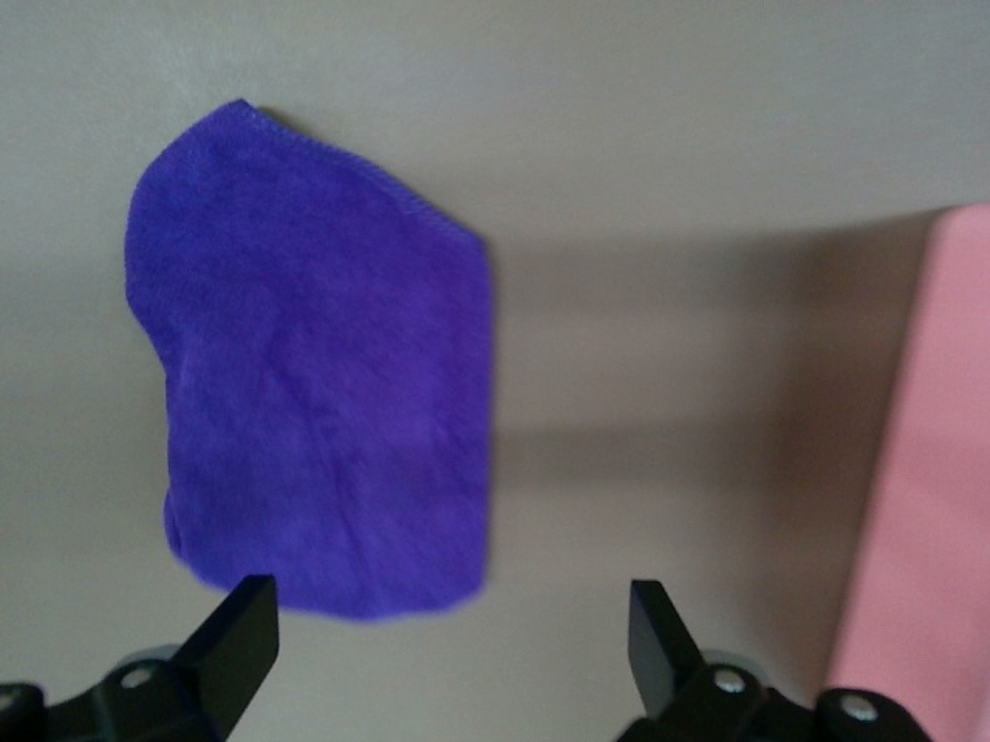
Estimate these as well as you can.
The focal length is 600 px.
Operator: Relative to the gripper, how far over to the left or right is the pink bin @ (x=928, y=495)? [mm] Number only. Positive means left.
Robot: -227
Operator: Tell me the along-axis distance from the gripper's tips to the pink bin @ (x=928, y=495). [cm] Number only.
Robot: 12.9
